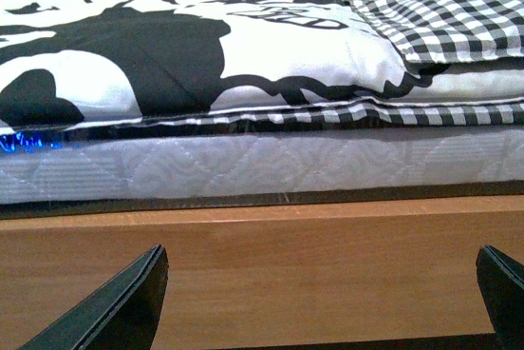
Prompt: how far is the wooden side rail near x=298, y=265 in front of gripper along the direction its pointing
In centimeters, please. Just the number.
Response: 16.5

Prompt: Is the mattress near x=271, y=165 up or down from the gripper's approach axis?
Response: down

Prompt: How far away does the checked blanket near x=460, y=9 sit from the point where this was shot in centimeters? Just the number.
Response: 33.3

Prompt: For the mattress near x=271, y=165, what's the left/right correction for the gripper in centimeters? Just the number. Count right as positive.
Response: -2.2

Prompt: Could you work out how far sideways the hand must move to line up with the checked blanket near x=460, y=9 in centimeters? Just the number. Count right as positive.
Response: 14.4

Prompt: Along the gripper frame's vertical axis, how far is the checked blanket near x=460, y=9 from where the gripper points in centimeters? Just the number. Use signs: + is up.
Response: 2.9

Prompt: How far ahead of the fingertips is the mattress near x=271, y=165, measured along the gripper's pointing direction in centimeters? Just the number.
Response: 18.7

